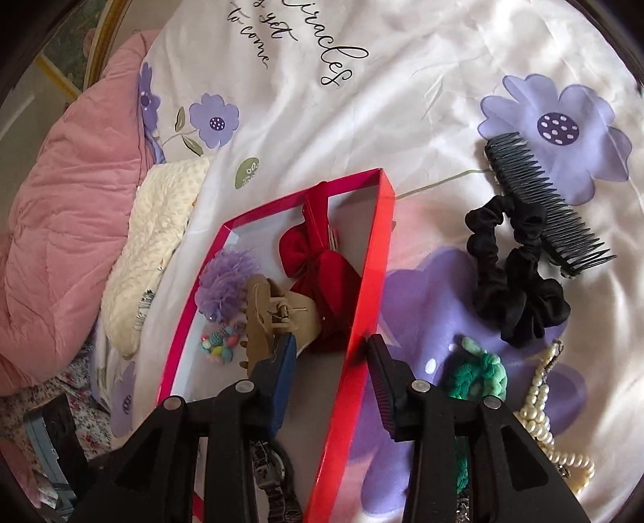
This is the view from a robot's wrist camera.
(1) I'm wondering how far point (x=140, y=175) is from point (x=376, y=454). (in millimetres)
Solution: I'd say 752 millimetres.
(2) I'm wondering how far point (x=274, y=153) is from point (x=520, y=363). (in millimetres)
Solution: I'd say 349 millimetres.
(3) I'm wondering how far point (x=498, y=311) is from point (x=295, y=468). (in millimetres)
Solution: I'd say 143 millimetres.
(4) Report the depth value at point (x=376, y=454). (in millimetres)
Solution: About 101 millimetres from the camera.
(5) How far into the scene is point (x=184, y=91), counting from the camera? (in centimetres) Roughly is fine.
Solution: Its depth is about 34 centimetres.
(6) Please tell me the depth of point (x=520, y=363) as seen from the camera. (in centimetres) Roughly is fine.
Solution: It's roughly 9 centimetres from the lens.
